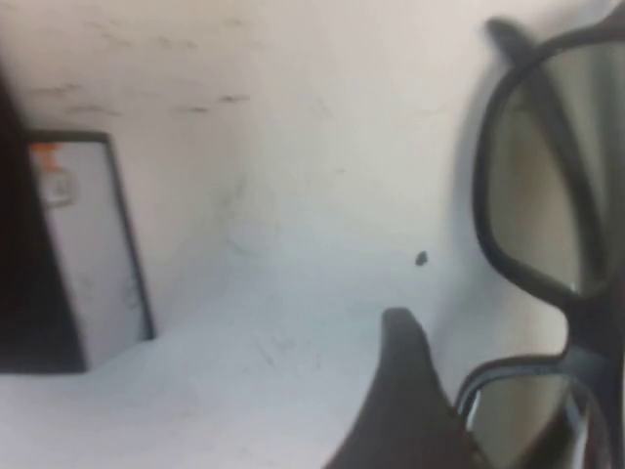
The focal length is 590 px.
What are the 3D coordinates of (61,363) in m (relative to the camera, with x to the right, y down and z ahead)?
(-0.066, 0.033, 0.160)

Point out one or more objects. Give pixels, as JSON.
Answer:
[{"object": "black thick-framed plastic glasses", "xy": [547, 195]}]

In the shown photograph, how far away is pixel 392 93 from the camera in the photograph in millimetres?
152

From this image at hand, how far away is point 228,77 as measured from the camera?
0.162 m

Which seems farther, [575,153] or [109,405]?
[109,405]

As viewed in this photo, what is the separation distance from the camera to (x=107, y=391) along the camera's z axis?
0.196 m

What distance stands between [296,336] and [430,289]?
0.139 feet

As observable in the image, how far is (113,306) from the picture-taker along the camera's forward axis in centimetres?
17.2

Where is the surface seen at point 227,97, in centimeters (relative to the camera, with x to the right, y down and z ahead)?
(-2.1, -4.0, 16.3)

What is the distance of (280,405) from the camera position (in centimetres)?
18.3

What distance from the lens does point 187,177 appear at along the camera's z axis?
0.172m

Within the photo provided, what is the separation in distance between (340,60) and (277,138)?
0.087 feet

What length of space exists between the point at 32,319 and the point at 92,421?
0.059 metres

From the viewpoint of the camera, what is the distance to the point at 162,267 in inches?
7.15

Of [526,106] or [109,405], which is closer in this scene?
[526,106]

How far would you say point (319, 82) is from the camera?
0.512 ft

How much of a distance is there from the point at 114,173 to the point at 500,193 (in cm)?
11.1
